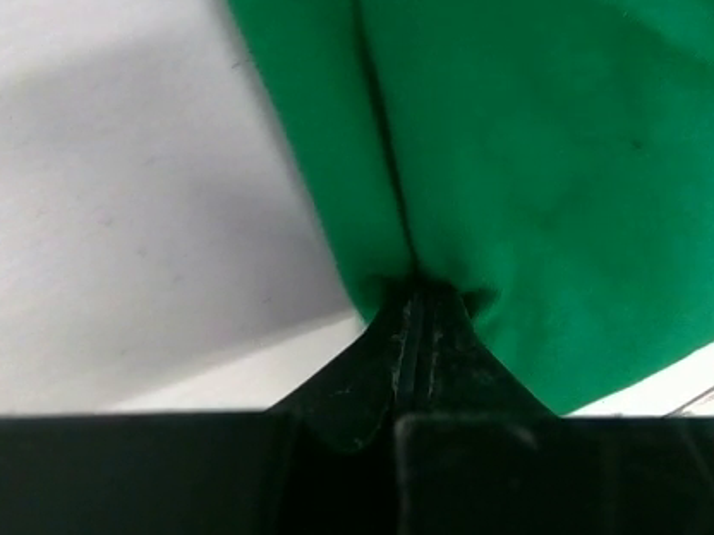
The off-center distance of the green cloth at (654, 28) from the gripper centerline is 3.9 centimetres to the right.
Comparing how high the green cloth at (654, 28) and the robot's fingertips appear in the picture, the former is higher.
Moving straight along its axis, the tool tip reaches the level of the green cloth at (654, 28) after 1.3 centimetres.
